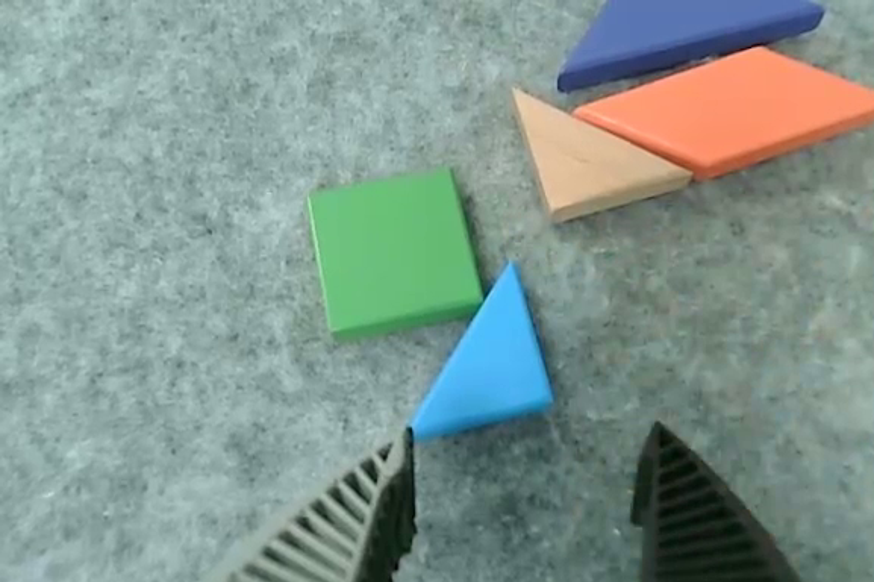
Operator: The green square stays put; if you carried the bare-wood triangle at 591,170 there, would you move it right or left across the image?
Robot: Left.
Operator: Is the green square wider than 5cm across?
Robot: Nope.
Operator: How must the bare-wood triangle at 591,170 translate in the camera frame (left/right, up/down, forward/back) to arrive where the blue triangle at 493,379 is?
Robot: Left by 2cm / down by 4cm / back by 2cm.
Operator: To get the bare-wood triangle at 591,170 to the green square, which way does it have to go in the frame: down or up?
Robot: Down.
